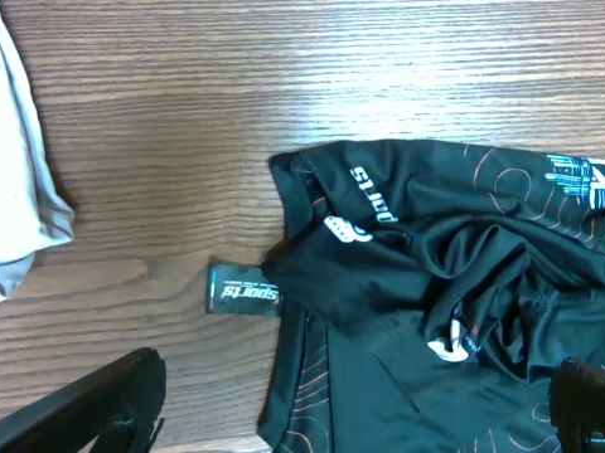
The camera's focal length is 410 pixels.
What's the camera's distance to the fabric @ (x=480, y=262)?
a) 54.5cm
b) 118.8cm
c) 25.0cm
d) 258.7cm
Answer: c
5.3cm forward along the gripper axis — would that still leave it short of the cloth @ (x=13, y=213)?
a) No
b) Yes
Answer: b
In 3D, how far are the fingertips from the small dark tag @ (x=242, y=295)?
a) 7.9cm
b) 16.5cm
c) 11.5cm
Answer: b
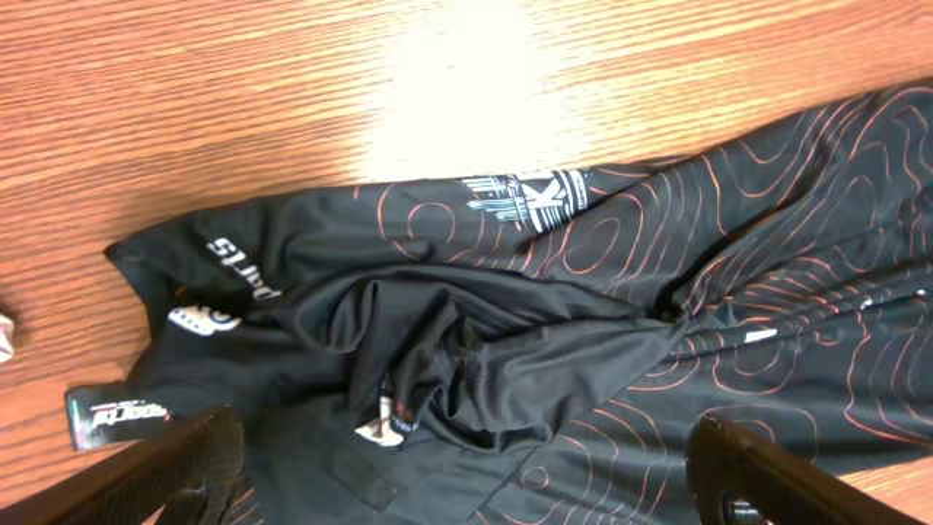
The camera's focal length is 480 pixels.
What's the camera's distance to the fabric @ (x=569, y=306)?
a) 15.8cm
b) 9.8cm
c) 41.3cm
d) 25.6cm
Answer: d
